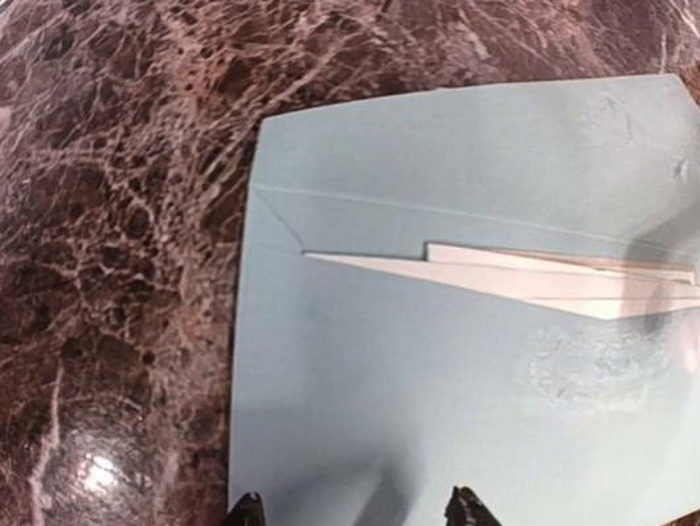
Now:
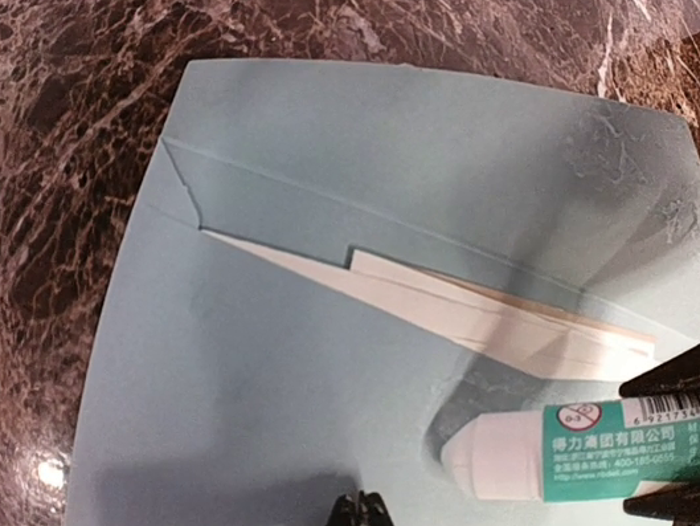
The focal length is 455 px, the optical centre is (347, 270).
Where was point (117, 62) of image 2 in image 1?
[290, 52]
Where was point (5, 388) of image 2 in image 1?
[188, 300]
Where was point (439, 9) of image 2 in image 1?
[529, 28]
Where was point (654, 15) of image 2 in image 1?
out of view
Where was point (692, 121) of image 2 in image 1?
out of view
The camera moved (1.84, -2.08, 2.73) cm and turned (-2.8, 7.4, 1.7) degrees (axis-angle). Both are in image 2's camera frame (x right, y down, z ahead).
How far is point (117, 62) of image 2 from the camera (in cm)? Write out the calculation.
Same point in image 1: (290, 52)
Lens distortion: too large to triangulate
Depth by eye ≈ 8.5 cm
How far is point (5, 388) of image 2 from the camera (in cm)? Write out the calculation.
Same point in image 1: (188, 300)
Lens distortion: too large to triangulate
Depth by eye ≈ 7.3 cm
